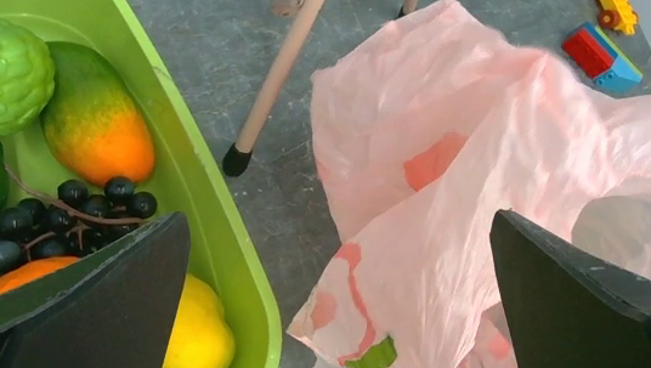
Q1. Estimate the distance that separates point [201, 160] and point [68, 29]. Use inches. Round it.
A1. 7in

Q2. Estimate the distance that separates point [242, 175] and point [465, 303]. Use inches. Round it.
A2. 11in

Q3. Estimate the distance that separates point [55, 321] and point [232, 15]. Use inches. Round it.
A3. 18in

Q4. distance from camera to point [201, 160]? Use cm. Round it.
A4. 35cm

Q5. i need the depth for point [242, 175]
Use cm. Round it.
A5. 44cm

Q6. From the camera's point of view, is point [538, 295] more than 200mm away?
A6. No

